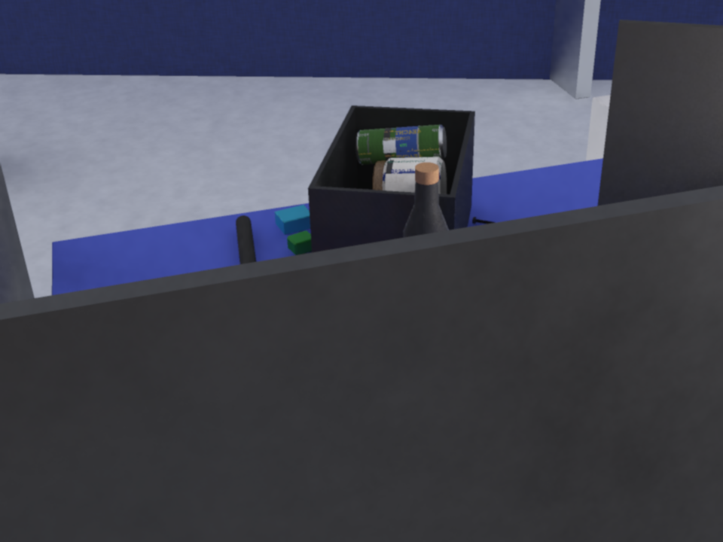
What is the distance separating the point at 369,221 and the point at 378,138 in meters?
0.20

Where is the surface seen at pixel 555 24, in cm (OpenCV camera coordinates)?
(83.5, -106.2, 405.2)

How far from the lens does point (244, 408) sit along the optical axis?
0.70 m

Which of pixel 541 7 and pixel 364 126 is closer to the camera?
pixel 364 126

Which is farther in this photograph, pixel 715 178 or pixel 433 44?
pixel 433 44

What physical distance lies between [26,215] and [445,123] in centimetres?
215.2

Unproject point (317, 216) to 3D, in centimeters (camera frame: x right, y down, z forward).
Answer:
(-6.1, -7.5, 129.7)

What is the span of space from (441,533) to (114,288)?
378 mm

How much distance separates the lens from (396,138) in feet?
4.66

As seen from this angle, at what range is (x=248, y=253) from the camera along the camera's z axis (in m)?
1.42

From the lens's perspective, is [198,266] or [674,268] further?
[198,266]

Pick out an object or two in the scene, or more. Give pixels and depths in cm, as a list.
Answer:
- plug (300, 242): 144.7 cm

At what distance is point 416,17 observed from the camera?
13.487ft

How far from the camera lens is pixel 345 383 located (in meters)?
0.72

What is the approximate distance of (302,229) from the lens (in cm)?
152.1

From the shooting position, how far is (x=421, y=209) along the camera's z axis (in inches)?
47.11

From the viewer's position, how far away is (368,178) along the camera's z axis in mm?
1581

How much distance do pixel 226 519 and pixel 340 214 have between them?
605mm
